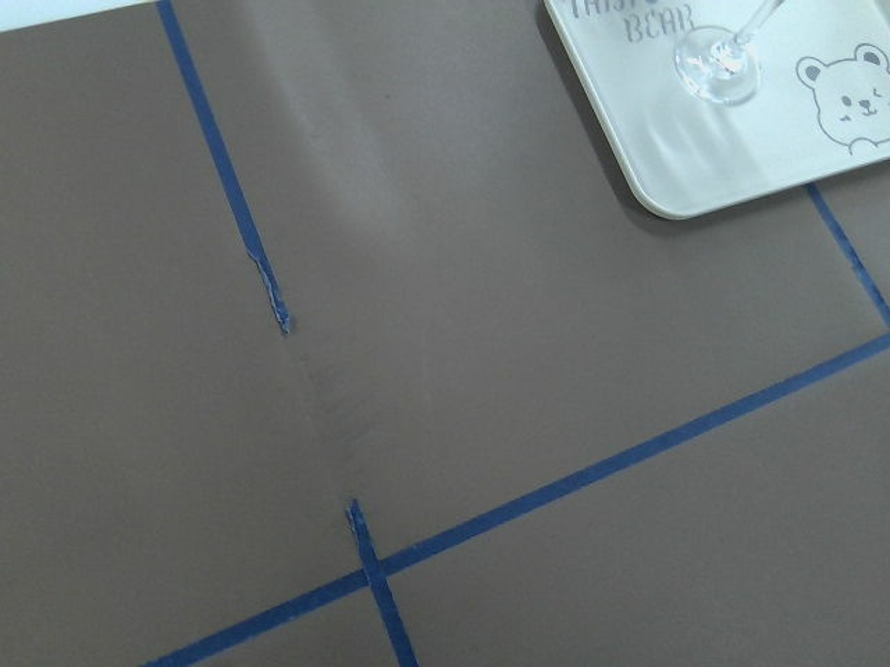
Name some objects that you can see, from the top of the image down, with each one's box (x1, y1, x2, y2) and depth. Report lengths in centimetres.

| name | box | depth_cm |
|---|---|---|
| white tray | [545, 0, 890, 220] | 50.3 |
| clear wine glass | [674, 0, 786, 106] | 49.5 |
| blue tape | [805, 183, 890, 327] | 47.8 |
| blue tape | [348, 500, 419, 667] | 35.6 |
| blue tape | [143, 570, 367, 667] | 34.6 |

